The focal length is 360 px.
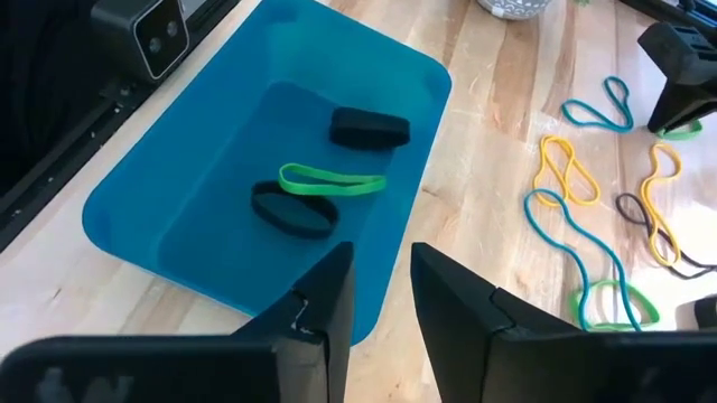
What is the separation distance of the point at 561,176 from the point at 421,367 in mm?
207

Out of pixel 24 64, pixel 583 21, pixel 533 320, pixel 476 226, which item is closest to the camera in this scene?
pixel 533 320

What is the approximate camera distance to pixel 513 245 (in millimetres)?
268

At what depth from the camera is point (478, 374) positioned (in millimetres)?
63

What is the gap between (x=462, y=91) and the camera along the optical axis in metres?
0.328

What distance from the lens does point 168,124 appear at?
172mm

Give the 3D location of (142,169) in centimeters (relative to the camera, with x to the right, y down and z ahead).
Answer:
(-9.9, -1.4, 16.8)

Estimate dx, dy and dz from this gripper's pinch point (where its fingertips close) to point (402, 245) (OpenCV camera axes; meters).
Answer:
(0.020, 0.012, 0.137)

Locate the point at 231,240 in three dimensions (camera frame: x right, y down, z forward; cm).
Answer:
(-7.4, 2.4, 21.7)

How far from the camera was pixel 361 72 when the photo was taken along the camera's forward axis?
25.4cm

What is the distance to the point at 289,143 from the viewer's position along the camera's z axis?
10.09 inches

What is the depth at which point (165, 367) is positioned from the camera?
3.5cm

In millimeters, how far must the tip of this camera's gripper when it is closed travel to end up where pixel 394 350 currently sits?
127

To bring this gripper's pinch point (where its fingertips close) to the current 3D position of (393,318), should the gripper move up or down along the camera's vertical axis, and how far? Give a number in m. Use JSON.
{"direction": "down", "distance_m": 0.054}

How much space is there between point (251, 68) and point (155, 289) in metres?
0.145

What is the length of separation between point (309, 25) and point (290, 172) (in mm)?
98

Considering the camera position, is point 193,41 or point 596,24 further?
point 596,24

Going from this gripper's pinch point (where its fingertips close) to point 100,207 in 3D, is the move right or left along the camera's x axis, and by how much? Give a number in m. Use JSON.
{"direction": "left", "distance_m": 0.116}

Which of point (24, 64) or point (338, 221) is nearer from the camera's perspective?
point (338, 221)

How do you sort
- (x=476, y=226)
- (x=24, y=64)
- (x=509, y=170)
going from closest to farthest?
1. (x=476, y=226)
2. (x=509, y=170)
3. (x=24, y=64)

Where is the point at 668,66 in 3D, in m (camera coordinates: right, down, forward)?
(0.242, -0.104, 0.281)

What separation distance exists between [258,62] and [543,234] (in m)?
0.243

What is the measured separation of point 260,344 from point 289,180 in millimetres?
206

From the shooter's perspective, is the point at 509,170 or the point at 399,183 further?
the point at 509,170

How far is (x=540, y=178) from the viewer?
305 mm

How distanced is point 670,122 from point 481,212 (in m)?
0.246

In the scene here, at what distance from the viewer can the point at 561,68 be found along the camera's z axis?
0.383 m
